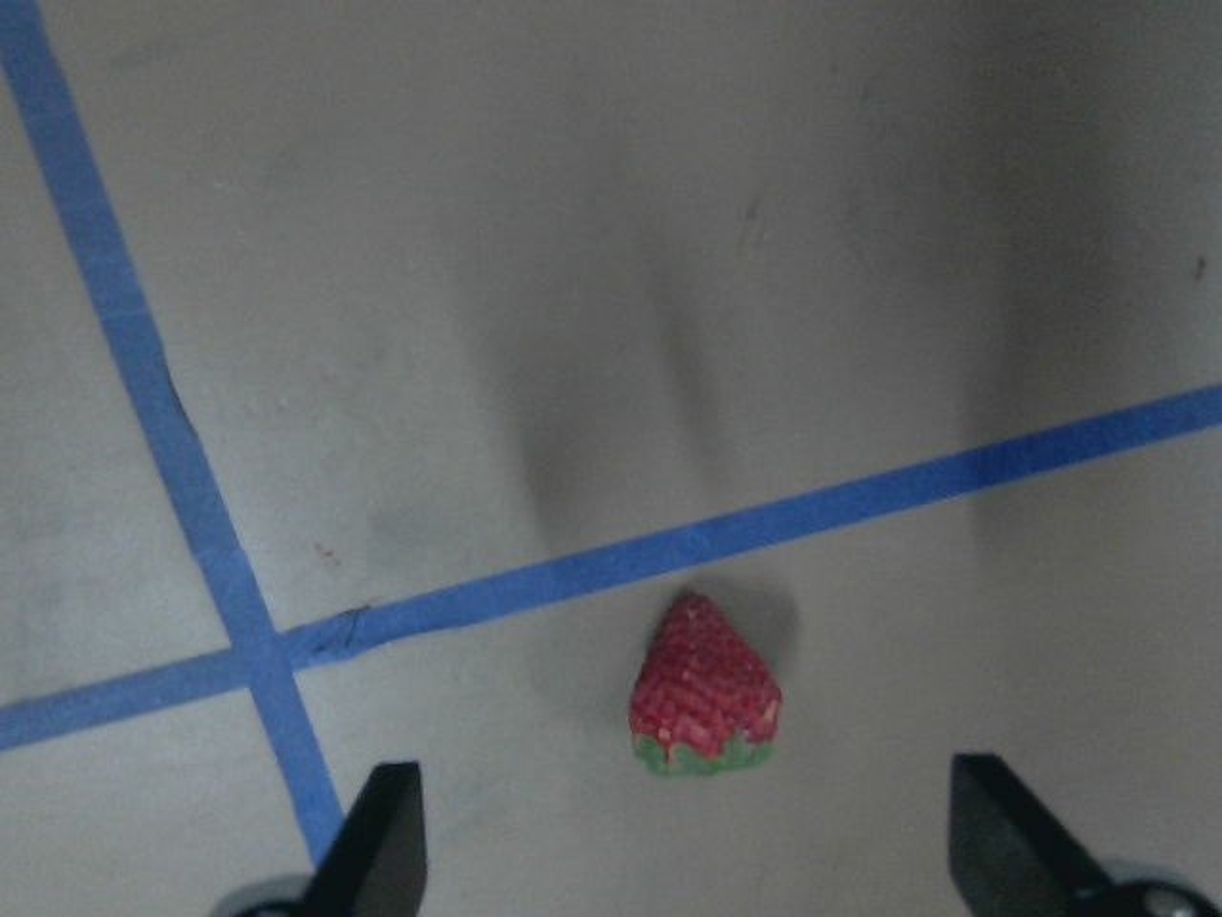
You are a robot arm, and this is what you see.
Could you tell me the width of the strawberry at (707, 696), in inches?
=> The strawberry at (707, 696) measures 1.1 inches across.
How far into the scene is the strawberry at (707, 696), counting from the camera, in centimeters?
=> The z-distance from the camera to the strawberry at (707, 696) is 17.8 centimeters.
